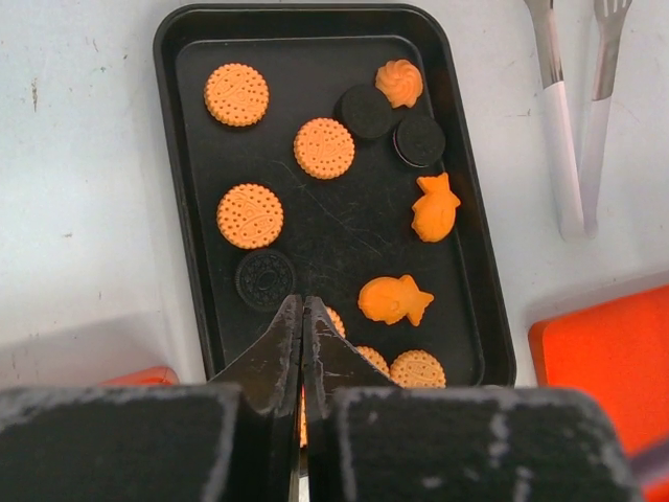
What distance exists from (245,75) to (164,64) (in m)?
0.058

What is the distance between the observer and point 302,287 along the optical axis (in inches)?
13.54

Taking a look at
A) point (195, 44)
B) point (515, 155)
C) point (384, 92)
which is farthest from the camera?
point (515, 155)

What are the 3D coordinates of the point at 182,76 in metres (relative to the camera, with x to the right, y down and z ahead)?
(-0.115, -0.131, 0.332)

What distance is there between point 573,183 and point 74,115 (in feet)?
1.423

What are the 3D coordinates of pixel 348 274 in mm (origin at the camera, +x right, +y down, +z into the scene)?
(10, 19, 357)

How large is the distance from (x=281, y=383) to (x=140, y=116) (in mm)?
299

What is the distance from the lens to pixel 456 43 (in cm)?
41.6

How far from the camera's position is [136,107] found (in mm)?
318

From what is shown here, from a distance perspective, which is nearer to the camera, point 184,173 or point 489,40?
point 184,173

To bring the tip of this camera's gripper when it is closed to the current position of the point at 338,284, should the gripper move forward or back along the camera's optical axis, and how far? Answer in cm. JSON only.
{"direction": "forward", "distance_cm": 20.4}

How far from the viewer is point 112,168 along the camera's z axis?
0.309 meters

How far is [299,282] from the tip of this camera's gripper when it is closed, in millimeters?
195

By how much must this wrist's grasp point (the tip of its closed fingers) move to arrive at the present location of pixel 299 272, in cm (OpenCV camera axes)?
(-1.7, -0.2, 19.5)

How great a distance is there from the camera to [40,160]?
294 millimetres

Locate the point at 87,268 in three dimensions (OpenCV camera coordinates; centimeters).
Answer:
(-16.9, 1.2, 29.6)

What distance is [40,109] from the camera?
0.297m

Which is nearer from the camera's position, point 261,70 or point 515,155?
point 261,70

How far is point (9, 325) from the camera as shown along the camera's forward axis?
0.910 feet

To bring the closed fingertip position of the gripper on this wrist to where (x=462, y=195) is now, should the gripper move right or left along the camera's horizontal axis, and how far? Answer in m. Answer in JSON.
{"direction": "right", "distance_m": 0.118}

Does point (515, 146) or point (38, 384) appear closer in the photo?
point (38, 384)

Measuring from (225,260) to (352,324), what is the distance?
110mm

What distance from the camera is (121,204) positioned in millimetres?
308

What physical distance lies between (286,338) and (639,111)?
525 mm

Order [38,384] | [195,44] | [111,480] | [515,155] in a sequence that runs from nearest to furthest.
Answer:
[111,480], [38,384], [195,44], [515,155]

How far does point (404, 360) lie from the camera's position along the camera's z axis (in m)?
0.354

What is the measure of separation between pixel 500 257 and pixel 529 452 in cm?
39.7
